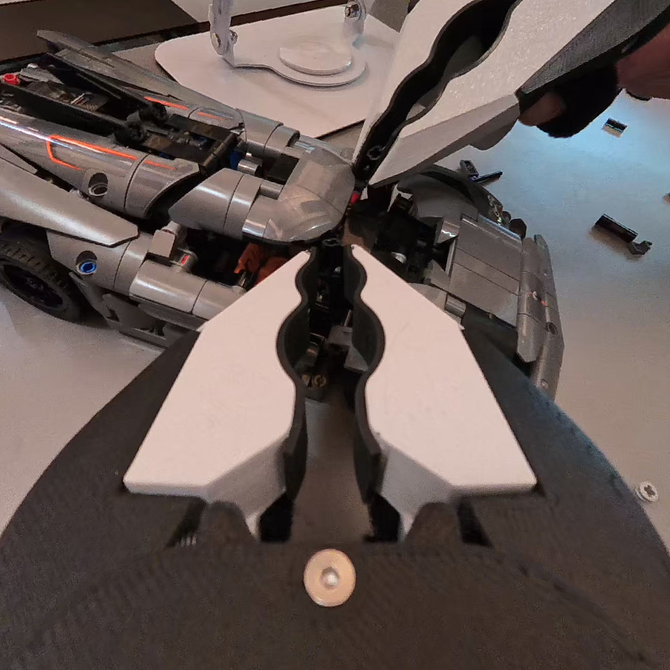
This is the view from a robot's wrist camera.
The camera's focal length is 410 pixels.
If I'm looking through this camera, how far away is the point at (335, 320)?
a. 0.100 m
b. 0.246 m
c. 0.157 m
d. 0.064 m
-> c.
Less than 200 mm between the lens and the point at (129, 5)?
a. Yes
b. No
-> b.
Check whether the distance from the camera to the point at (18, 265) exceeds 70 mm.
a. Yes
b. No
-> a.
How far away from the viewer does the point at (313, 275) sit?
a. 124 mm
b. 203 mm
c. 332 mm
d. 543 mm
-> a.
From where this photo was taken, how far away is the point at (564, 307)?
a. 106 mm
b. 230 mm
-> b.
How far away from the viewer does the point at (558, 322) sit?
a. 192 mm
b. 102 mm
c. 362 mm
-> a.
